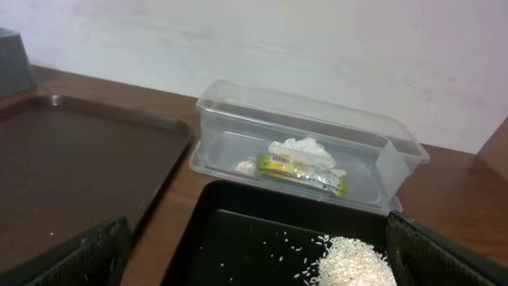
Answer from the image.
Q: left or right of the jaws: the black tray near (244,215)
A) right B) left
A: B
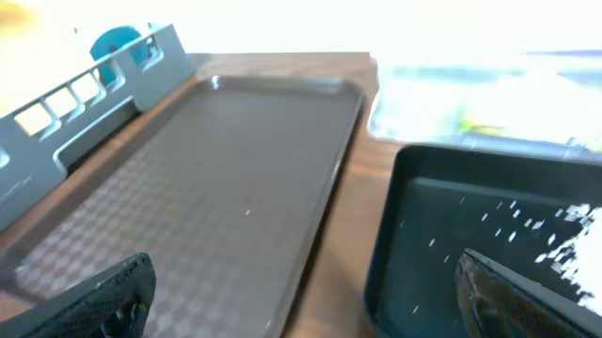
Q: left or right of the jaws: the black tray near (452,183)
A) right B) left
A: A
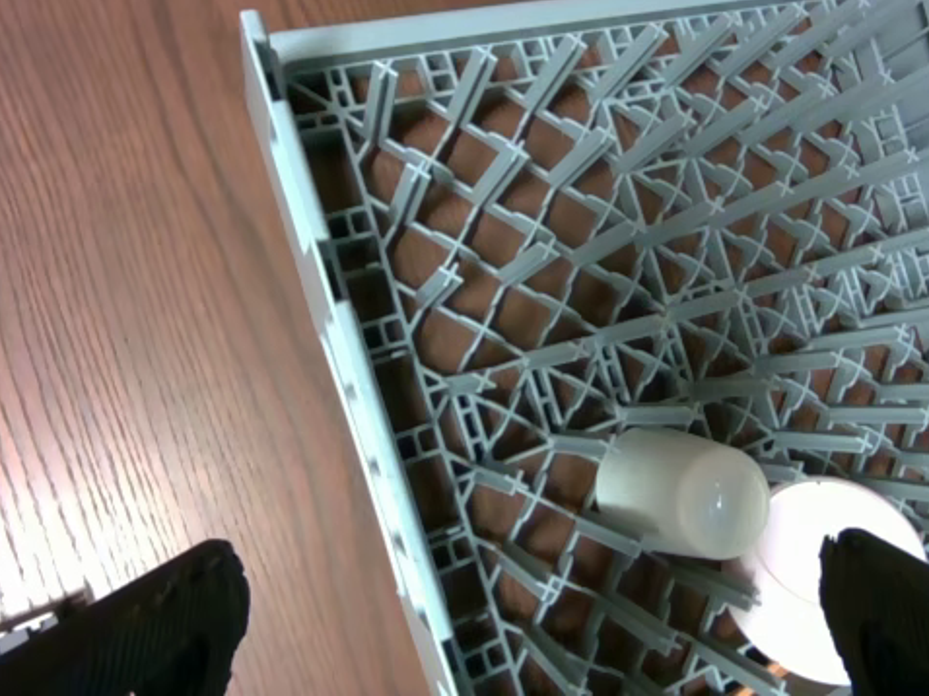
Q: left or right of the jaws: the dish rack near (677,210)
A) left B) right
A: B
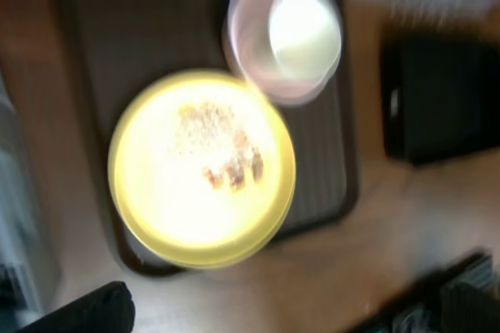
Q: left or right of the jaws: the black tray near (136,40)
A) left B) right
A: A
